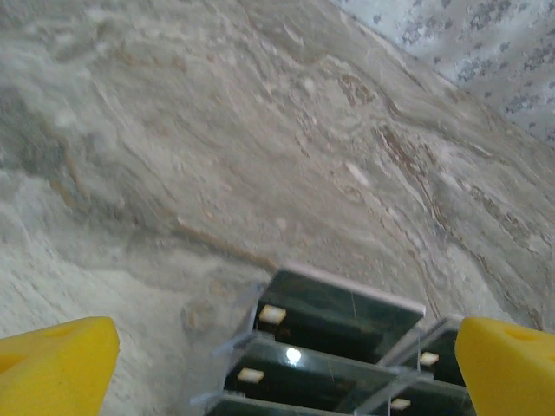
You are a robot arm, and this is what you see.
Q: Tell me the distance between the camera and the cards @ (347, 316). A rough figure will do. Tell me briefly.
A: About 17 cm from the camera.
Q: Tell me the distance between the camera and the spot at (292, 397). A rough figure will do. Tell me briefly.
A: About 18 cm from the camera.
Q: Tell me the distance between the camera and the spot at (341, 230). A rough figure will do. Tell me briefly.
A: About 32 cm from the camera.
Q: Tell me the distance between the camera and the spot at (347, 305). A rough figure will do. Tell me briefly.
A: About 16 cm from the camera.
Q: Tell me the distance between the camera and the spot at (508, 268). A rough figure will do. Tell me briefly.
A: About 42 cm from the camera.
